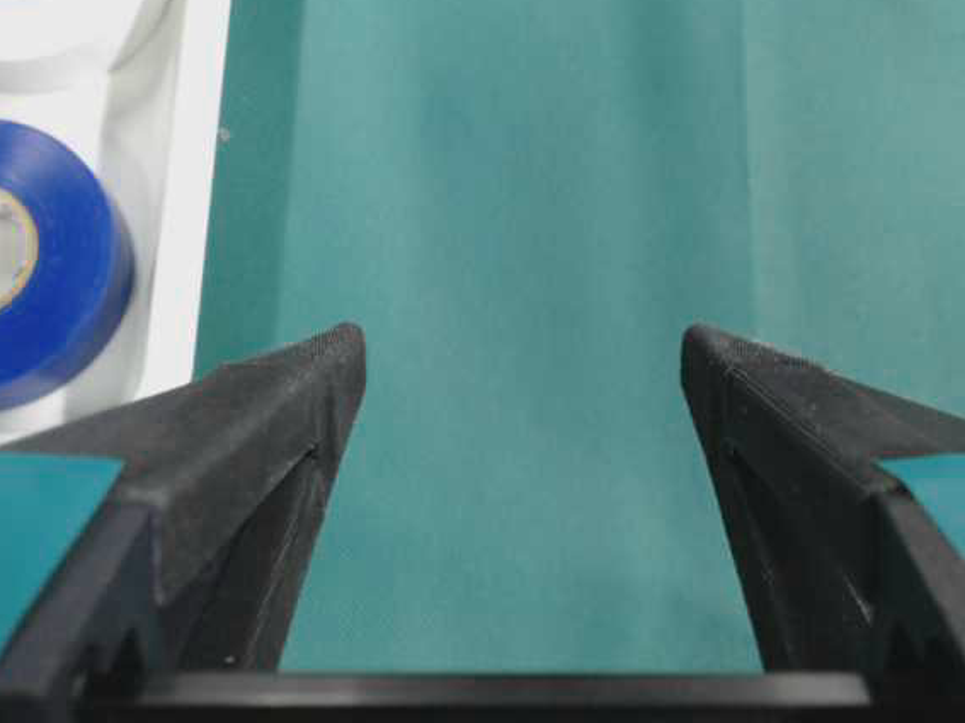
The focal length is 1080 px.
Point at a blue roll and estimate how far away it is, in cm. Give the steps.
Position in the image: (22, 347)
Edges: (45, 135), (45, 393)
Size in pixels = 393 - 135 = 258 px
True size ≈ 6.7 cm
Depth = focal length · true size / size in pixels = 1080 · 6.7 / 258 = 28.0 cm
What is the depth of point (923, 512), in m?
0.09
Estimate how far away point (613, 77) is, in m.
0.32
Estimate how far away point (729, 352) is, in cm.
14.8
